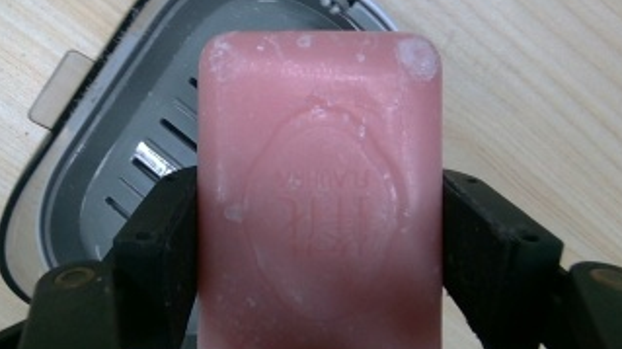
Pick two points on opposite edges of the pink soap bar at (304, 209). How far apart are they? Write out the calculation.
True size: about 4.9 cm
Edges: (199, 209), (439, 209)
Size in the image = 439 - 199 = 240 px
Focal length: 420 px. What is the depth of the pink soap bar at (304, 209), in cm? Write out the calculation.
Distance from the camera = focal length * true size / size in the image = 420 * 4.9 / 240 = 8.6 cm
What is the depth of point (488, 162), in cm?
17.7
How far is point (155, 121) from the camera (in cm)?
13.9
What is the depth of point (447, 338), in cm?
19.2
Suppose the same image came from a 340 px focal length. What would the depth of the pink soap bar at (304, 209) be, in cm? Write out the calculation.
Distance from the camera = focal length * true size / size in the image = 340 * 4.9 / 240 = 6.9 cm
